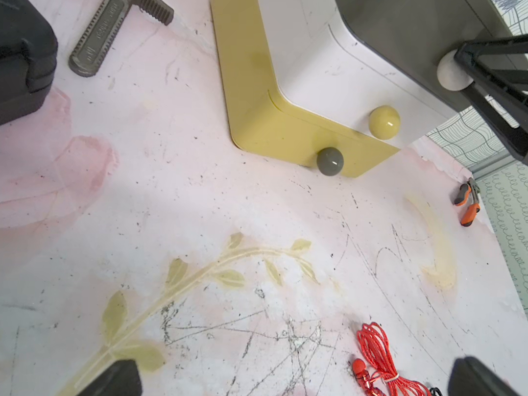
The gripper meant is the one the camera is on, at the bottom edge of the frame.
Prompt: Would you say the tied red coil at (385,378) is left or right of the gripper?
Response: right

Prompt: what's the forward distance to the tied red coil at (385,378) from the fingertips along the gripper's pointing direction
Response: 0.143 m

